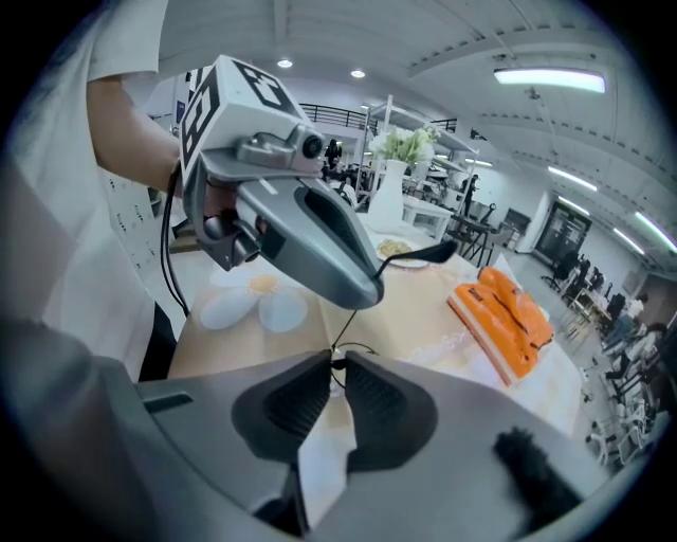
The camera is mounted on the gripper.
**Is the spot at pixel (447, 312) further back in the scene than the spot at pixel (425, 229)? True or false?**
false

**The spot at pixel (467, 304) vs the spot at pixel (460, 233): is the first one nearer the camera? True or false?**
true

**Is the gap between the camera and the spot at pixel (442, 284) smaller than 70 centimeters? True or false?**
true

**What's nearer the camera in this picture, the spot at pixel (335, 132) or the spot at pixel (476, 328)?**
the spot at pixel (476, 328)

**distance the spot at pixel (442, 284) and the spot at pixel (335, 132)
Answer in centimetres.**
roughly 652.2 centimeters

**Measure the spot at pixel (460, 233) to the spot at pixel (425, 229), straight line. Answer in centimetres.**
roughly 68.9 centimeters

